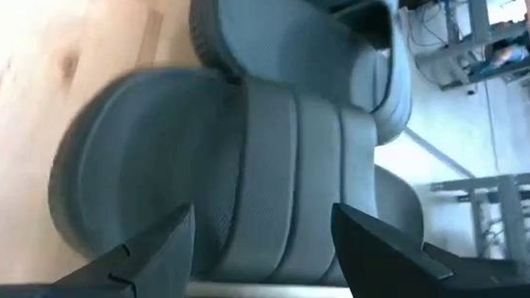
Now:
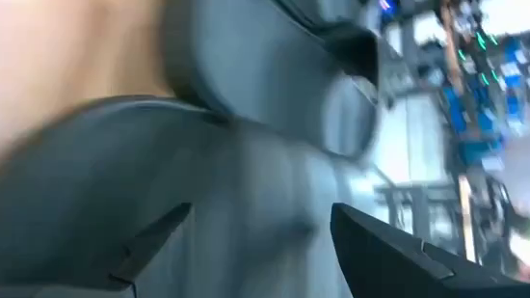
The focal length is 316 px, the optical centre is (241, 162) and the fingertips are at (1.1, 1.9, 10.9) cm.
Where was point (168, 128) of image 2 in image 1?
[194, 94]
